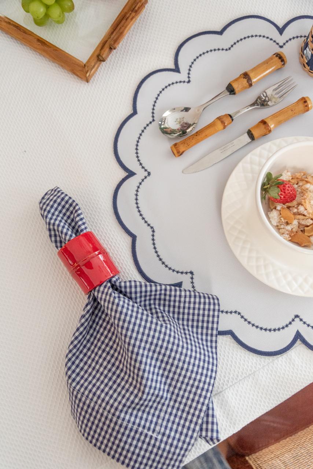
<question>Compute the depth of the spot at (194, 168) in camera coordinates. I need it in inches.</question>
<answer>The spot at (194, 168) lies at roughly 28.5 inches from the camera.</answer>
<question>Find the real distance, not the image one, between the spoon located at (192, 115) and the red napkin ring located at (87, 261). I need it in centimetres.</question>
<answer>The red napkin ring located at (87, 261) lies at a distance from the spoon located at (192, 115) of about 25.9 centimetres.</answer>
